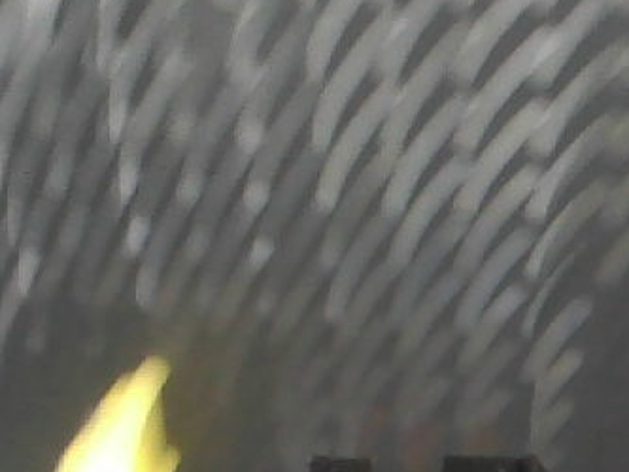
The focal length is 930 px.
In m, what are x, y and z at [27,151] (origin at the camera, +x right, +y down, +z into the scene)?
(-0.068, -0.020, 0.237)

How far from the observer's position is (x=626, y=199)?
0.624 feet

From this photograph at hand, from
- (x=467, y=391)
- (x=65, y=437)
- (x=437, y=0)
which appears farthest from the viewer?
(x=65, y=437)

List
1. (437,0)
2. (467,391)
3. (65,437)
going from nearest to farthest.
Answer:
(437,0)
(467,391)
(65,437)

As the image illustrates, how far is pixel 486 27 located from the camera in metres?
0.184

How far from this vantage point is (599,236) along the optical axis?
0.637 feet

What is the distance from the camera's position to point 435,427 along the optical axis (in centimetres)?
23.1

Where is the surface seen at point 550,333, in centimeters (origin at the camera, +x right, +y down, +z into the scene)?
(5.3, 2.2, 20.6)

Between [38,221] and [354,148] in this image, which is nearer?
[354,148]

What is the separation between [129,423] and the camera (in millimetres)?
254

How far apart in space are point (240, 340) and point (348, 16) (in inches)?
3.28

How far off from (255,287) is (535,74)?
8.9 cm

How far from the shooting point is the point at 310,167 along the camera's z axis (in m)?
0.217

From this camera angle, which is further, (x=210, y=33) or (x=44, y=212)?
(x=44, y=212)

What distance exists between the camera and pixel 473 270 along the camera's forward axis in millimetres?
205

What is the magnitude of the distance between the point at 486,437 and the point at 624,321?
0.047 meters

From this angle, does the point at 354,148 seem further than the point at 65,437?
No

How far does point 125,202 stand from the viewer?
0.233 meters

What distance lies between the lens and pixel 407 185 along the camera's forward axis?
0.201 metres

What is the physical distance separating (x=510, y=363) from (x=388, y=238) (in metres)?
0.041

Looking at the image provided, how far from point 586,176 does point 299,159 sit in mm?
66

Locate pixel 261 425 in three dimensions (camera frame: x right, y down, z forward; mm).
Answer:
(-14, 49, 243)

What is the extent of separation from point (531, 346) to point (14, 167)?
0.434 ft
